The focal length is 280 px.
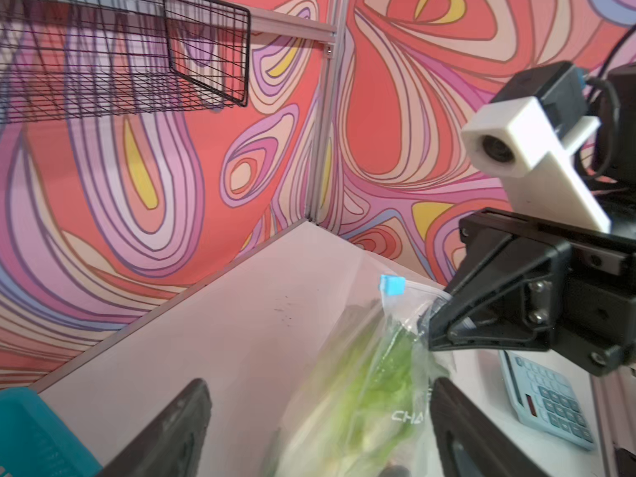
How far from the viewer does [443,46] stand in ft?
1.777

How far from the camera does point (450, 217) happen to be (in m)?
0.657

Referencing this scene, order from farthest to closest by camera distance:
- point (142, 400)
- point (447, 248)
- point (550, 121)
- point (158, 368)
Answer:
point (447, 248)
point (158, 368)
point (142, 400)
point (550, 121)

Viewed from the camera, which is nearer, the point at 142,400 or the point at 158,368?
the point at 142,400

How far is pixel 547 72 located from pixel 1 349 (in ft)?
2.050

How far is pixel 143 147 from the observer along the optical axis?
435 mm

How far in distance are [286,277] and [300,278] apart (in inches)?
1.28

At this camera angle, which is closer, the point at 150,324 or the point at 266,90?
the point at 150,324

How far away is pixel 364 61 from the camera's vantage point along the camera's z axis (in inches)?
25.26

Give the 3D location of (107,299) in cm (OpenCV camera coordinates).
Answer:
(-35.3, 9.6, 47.3)

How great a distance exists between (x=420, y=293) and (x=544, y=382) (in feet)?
1.663

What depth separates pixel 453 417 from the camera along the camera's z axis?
0.261ft

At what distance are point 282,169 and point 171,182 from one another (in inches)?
11.52

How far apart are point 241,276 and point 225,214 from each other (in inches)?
5.28

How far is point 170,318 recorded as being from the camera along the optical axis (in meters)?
0.519

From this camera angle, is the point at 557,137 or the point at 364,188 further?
the point at 364,188

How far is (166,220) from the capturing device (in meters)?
0.512

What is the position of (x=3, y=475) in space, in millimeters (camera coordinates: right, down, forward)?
(-338, 238, 305)

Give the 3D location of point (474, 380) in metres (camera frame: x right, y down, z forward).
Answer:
(0.278, 0.236, 0.497)

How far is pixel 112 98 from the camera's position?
14.90 inches

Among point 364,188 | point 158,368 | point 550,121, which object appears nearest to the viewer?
point 550,121

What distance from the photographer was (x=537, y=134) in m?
0.131

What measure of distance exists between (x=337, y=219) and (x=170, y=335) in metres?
0.537
